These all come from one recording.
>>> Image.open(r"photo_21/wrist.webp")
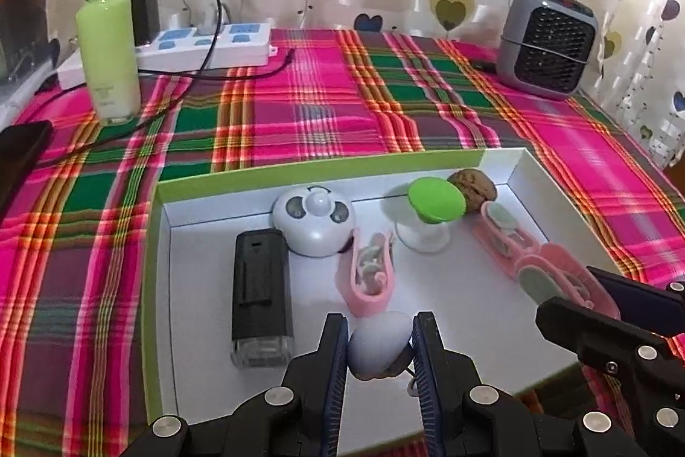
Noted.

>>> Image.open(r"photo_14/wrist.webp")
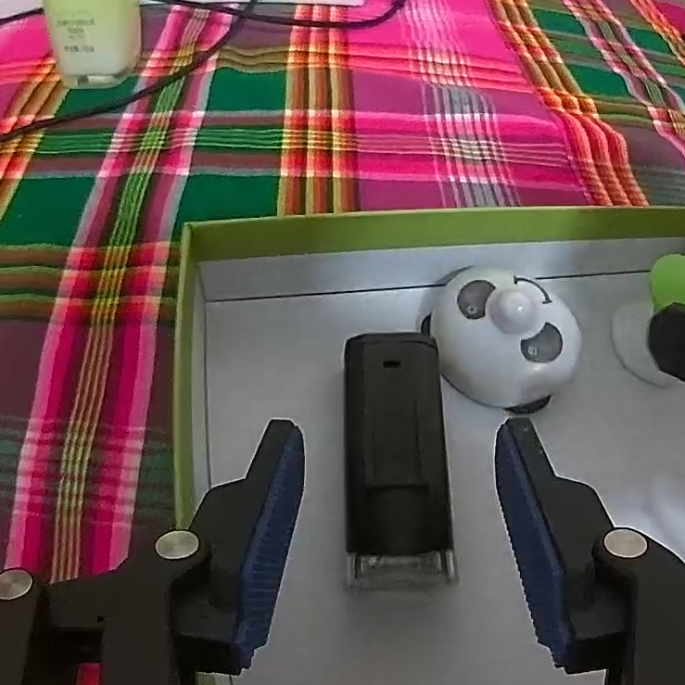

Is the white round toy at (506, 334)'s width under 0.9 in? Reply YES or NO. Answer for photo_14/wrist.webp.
NO
